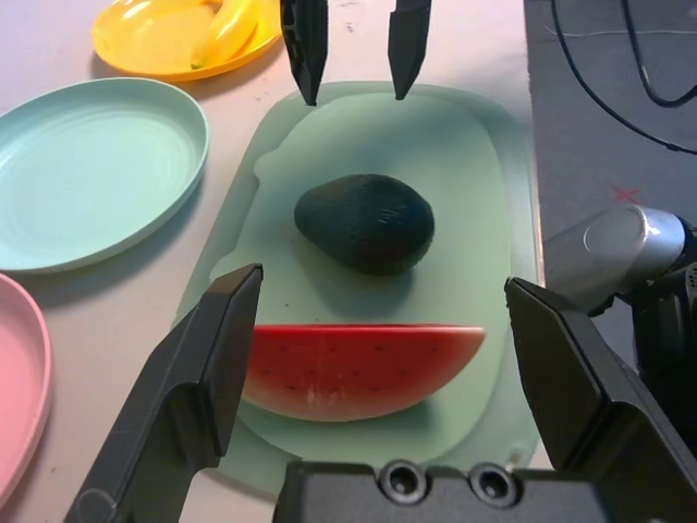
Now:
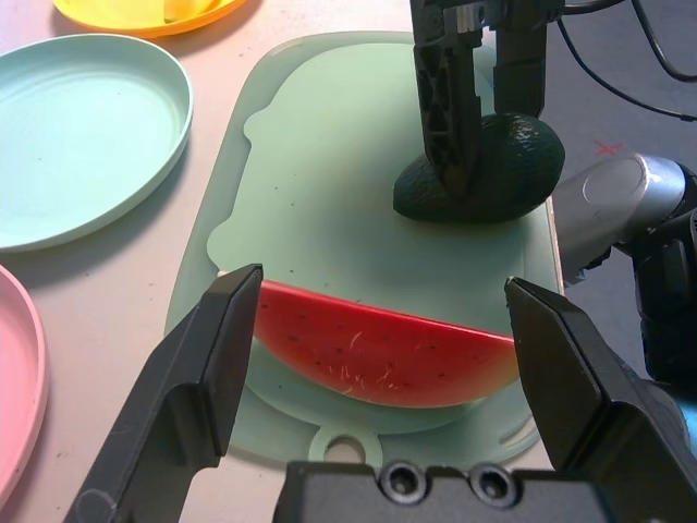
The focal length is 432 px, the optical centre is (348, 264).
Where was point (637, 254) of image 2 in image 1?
[636, 305]
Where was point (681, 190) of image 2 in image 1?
[680, 243]
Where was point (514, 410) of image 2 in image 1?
[491, 453]
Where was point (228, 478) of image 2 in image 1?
[209, 502]
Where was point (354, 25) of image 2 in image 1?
[365, 76]
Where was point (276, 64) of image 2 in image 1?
[289, 110]
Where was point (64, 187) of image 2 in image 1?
[85, 215]
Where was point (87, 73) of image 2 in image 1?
[116, 111]
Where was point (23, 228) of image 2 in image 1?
[43, 251]
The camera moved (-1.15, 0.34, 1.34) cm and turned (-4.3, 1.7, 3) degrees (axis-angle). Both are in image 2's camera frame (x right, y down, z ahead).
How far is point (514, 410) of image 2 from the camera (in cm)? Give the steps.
Same point in image 1: (491, 453)
Lens distortion: small
Without the rotation = (491, 453) rotated by (4.3, -1.7, -3) degrees = (482, 407)
Disparity in x = 482 - 514 = -32 px
Pixels from centre = 482 - 348 = 134 px
Depth = (focal length · move right - pixels from centre · move ahead) / disparity = (432 · (-1.15) - 134 · 1.34) / (-32) = (-496.8 - 179.56) / (-32) = -676.36 / (-32) = 21.1 cm
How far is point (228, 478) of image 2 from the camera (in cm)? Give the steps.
Same point in image 1: (209, 502)
Lens distortion: small
Without the rotation = (209, 502) rotated by (4.3, -1.7, -3) degrees = (212, 470)
Disparity in x = 212 - 228 = -16 px
Pixels from centre = 212 - 348 = -136 px
Depth = (focal length · move right - pixels from centre · move ahead) / disparity = (432 · (-1.15) - (-136) · 1.34) / (-16) = (-496.8 - (-182.24)) / (-16) = -314.56 / (-16) = 19.7 cm
